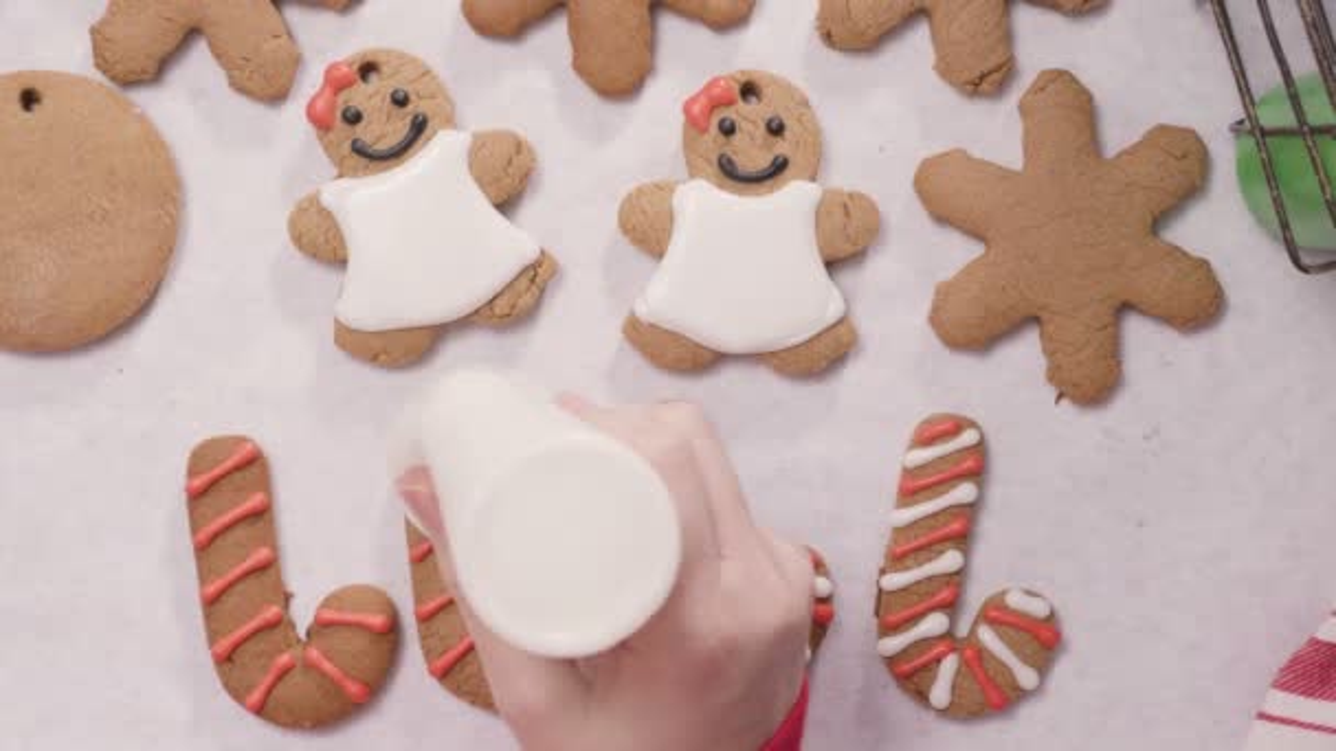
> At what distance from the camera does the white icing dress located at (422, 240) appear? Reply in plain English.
From where the picture was taken, the white icing dress located at (422, 240) is about 59.0 centimeters away.
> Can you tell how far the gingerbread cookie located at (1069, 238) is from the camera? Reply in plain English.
The gingerbread cookie located at (1069, 238) sits 59.0 centimeters from the camera.
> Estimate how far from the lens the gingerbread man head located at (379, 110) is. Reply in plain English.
The distance between the lens and the gingerbread man head located at (379, 110) is 59.6 centimeters.
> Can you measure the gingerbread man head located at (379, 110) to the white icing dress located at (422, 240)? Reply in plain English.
Going straight from the gingerbread man head located at (379, 110) to the white icing dress located at (422, 240) covers 4.2 centimeters.
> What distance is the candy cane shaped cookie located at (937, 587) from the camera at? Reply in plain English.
Looking through the camera, the candy cane shaped cookie located at (937, 587) is about 59.6 centimeters away.
